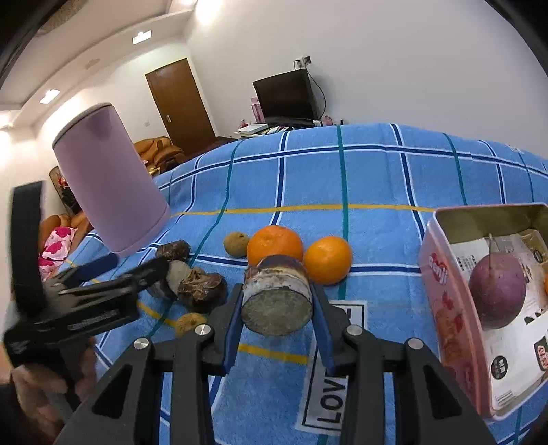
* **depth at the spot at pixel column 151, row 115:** 119.5 inches
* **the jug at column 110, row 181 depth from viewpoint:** 8.5 inches
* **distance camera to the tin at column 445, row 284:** 3.9 inches
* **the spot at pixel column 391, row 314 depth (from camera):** 4.9 inches
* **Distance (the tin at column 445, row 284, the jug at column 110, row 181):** 14.6 inches
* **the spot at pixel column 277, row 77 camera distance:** 56.7 inches
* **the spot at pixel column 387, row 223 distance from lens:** 7.4 inches
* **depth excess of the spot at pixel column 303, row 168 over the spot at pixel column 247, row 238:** 1.9 inches
